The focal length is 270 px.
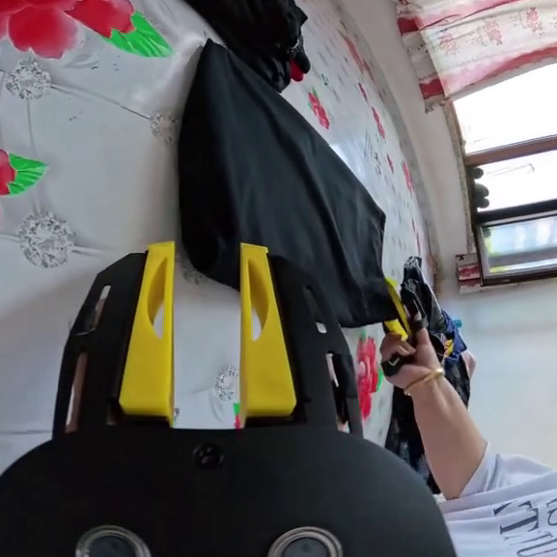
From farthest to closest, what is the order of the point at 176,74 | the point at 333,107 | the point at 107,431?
the point at 333,107
the point at 176,74
the point at 107,431

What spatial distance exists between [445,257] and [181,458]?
2.81 meters

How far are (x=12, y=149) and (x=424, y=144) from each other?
2120mm

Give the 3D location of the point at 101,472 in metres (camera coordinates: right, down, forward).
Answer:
(-0.033, 0.041, 0.040)

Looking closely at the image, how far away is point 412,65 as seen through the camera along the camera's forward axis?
49.24 inches

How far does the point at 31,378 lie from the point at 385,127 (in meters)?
1.51

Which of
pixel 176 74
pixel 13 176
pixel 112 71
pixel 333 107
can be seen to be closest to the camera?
pixel 13 176

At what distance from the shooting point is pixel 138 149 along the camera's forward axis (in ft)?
0.58

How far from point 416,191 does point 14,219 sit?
213.8 centimetres

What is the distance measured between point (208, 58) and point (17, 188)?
24.0cm

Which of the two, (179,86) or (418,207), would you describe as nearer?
(179,86)

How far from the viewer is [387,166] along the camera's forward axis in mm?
1027

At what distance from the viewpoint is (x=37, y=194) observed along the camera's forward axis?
0.12m

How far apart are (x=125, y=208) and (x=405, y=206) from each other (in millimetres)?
1364

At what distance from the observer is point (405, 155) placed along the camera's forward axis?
5.359ft

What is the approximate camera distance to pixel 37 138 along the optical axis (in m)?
0.11

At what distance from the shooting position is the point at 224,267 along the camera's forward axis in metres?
0.21

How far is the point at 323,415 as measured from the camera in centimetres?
6.7

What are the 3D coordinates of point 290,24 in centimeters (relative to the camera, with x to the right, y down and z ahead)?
(3.9, -35.3, 28.3)

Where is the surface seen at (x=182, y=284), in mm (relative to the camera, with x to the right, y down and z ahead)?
(-77, 6, 213)

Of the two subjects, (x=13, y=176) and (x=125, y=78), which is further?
(x=125, y=78)

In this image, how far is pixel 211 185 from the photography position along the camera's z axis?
0.687 ft
